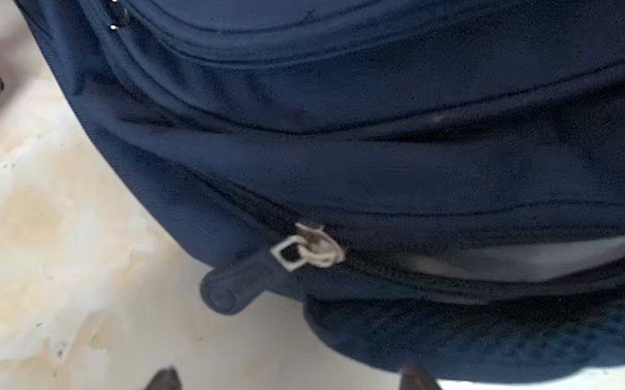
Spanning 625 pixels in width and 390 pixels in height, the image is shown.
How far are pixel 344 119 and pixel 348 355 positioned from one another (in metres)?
0.07

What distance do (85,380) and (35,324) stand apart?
2.9cm

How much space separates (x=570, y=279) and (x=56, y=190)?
0.18 metres

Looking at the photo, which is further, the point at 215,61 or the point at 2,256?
the point at 2,256

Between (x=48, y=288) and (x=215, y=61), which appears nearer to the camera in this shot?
(x=215, y=61)

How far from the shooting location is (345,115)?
12.8 centimetres

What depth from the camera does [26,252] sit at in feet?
0.60

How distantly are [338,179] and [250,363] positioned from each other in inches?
3.26

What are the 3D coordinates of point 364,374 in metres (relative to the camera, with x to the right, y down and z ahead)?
(0.017, 0.057, 0.172)

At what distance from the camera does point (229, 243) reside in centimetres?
14.7

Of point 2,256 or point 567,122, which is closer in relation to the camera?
point 567,122

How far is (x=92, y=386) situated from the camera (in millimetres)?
177

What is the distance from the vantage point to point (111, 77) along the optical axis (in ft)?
0.49

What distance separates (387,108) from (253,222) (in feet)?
0.17

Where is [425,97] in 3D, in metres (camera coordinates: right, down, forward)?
(0.030, -0.025, 0.126)

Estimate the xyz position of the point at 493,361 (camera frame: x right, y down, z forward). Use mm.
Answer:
(47, 40, 135)

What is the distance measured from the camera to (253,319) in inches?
6.90

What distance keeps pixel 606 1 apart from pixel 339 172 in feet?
0.26

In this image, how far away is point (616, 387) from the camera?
16.5 centimetres

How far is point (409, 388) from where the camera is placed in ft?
0.32

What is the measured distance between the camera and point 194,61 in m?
0.13
